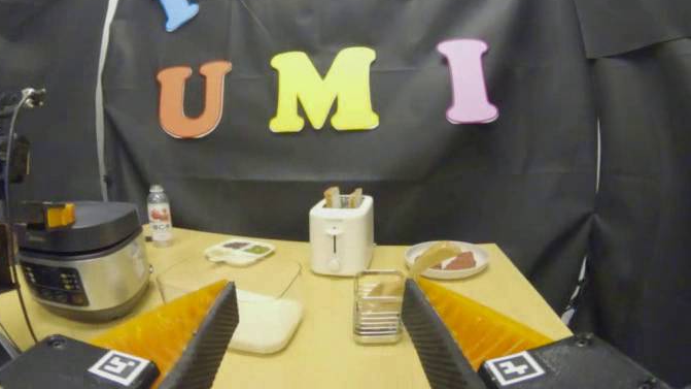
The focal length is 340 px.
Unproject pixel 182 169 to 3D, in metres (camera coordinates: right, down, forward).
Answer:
(-0.590, -0.091, 1.093)

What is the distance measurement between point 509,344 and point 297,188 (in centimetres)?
99.2

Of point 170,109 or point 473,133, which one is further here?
point 170,109

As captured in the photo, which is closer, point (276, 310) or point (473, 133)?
point (276, 310)

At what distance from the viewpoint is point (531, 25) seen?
0.866 meters

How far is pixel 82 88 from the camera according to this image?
0.891 meters

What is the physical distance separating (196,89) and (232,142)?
280 mm

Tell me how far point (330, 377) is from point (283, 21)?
3.826 feet

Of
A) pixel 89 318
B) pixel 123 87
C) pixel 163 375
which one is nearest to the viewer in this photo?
pixel 163 375

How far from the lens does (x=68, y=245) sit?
0.352 meters

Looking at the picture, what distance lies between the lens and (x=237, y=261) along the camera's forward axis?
0.770 metres

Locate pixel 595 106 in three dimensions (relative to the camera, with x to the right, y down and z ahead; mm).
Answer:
(861, -297, 847)

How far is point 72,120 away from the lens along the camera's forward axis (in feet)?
2.868

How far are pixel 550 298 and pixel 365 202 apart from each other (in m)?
0.845

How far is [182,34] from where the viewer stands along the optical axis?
1.037 m

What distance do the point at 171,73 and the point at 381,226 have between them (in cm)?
100.0

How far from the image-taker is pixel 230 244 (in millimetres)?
896

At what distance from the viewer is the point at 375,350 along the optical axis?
438mm

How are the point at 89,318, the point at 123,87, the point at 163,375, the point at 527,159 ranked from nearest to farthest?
the point at 163,375, the point at 89,318, the point at 527,159, the point at 123,87

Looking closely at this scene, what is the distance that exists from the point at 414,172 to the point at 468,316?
904 millimetres

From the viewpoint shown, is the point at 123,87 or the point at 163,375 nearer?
the point at 163,375

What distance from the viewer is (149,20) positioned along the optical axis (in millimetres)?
1037

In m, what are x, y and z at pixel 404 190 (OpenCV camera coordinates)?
(0.182, -0.012, 1.010)
